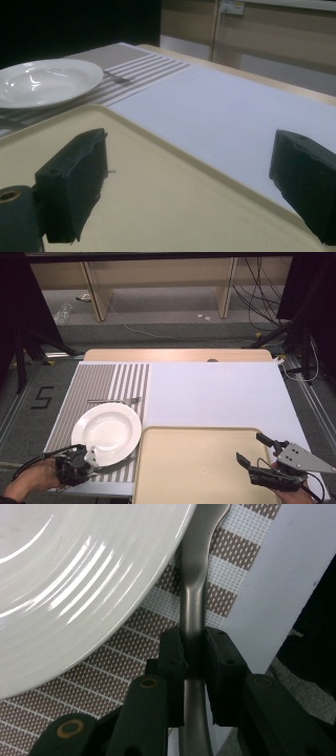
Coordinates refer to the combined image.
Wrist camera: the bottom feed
For this image, determine the depth of the point at (16, 524). Round it.
=> 0.10 m
What distance separates the plate located at (30, 583) from the camera? Round it.
=> 0.10 m
what depth is the point at (165, 551) at
Round it.
=> 0.07 m
Distance of the point at (139, 534) relative to the plate located at (30, 583)? Round it.
=> 0.05 m
Does the point at (167, 697) fall at a range of less than 0.082 m from the camera?
=> yes
